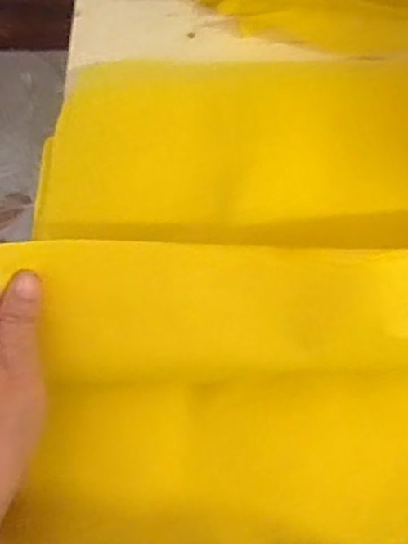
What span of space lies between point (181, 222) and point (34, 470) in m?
0.164

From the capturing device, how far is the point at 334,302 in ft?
0.992

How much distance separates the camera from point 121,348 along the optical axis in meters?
0.357

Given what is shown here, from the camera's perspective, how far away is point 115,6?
49.4cm

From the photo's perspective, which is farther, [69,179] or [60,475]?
[69,179]

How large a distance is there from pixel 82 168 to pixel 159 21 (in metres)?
0.150

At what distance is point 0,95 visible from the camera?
3.264ft

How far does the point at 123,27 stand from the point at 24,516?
1.158ft

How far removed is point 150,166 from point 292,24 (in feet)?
0.526

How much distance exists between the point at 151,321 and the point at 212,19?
263 millimetres

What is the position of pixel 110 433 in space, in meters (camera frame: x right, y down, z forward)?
(-0.050, 0.090, 0.355)

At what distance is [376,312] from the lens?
11.91 inches

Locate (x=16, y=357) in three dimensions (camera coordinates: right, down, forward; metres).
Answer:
(-0.093, 0.042, 0.329)

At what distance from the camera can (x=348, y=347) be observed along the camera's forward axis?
31.0 cm

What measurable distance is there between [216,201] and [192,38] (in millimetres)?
158

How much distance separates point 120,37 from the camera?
1.584 feet

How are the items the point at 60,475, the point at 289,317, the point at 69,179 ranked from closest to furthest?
the point at 289,317
the point at 60,475
the point at 69,179

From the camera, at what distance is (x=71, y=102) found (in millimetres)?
451

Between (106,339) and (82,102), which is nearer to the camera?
(106,339)

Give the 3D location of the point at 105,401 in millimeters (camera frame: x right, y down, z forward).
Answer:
(-53, 72, 357)

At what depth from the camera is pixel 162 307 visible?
0.349 metres

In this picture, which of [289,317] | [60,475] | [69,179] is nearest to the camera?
[289,317]
